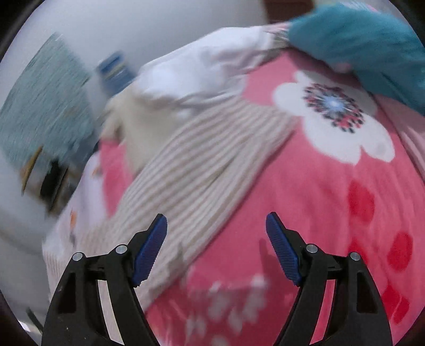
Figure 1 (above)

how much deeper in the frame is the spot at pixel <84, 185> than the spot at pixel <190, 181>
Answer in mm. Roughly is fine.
183 millimetres
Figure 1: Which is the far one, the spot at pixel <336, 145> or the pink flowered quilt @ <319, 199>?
the spot at pixel <336, 145>
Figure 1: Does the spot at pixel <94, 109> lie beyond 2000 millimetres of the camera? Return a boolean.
false
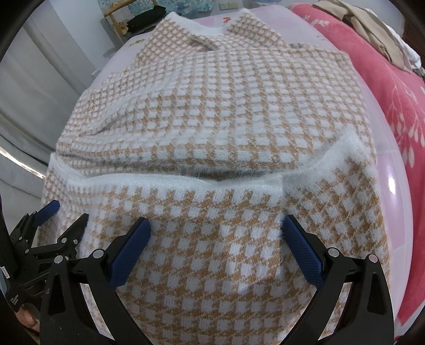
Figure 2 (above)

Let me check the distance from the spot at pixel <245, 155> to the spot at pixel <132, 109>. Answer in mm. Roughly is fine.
116 millimetres
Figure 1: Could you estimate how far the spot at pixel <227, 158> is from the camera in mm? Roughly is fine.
177 millimetres
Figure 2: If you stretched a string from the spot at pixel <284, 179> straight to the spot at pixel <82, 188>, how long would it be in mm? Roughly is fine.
183 millimetres
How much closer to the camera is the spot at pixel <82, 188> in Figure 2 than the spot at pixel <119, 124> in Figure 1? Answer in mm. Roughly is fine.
184 millimetres
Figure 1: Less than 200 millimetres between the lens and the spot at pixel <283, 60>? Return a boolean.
false
